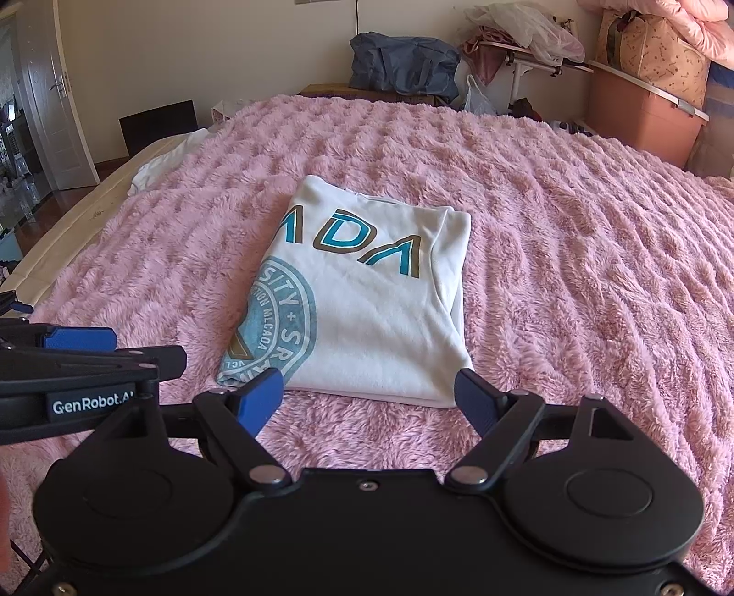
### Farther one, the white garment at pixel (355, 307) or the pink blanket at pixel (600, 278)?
pink blanket

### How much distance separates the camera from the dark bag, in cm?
131.6

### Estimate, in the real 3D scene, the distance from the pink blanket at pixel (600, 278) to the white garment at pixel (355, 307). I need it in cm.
34.9

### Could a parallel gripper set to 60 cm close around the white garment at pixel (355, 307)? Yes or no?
Yes

